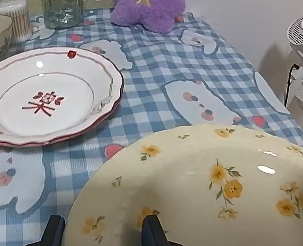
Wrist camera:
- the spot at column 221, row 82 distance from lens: 36.3 cm.
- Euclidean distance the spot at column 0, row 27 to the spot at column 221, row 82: 33.5 cm.
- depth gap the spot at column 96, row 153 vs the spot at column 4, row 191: 4.5 cm.
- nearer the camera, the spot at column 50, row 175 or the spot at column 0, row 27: The spot at column 50, row 175.
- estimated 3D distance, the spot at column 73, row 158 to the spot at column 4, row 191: 7.1 cm.
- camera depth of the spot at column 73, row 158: 22.7 cm.
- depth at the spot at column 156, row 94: 31.4 cm.
